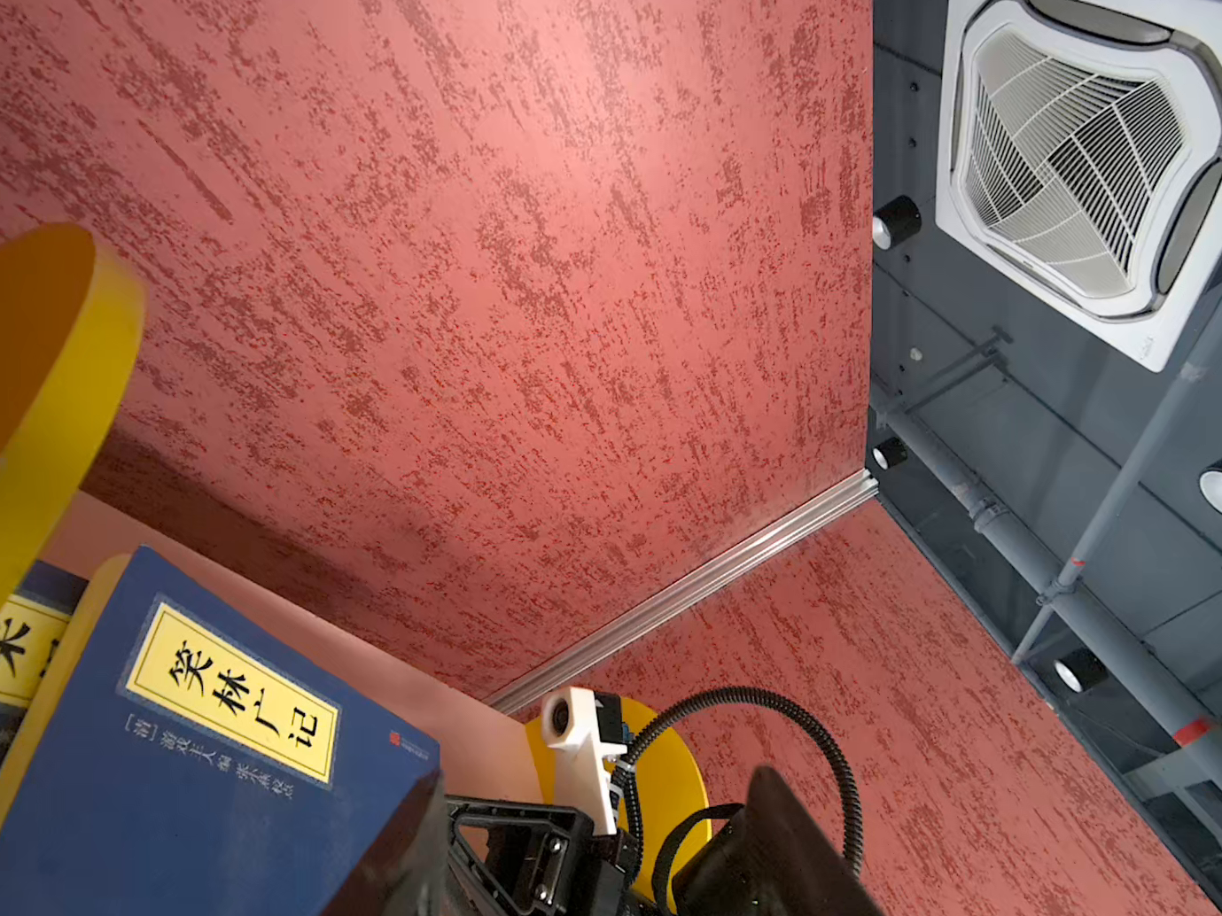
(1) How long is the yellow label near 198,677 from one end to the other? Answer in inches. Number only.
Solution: 3.4
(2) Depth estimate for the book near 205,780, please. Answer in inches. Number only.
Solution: 7.9
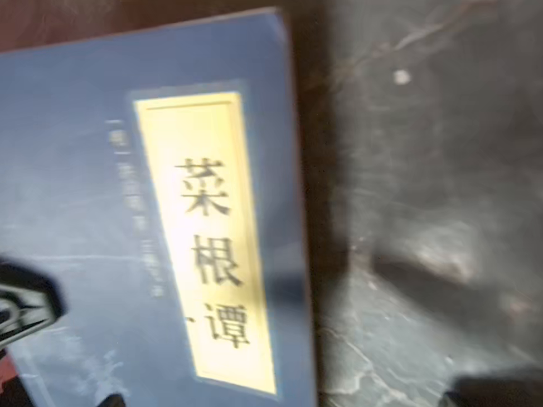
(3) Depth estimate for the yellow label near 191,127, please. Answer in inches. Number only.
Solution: 3.9
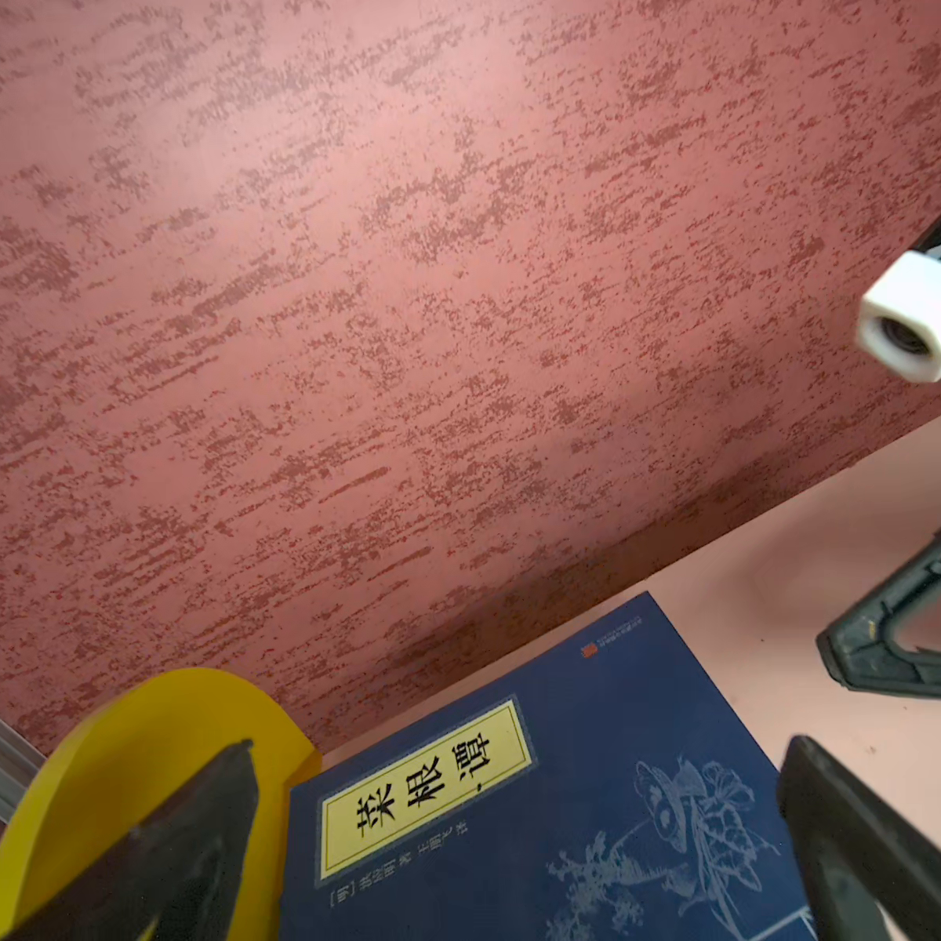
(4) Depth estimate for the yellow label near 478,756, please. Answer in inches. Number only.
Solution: 8.8
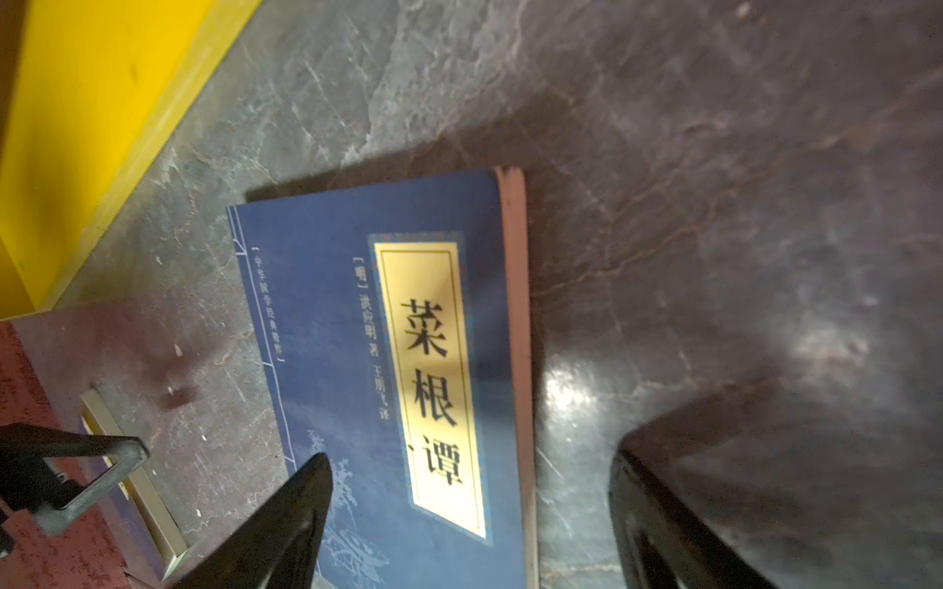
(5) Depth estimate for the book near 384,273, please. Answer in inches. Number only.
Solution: 3.9
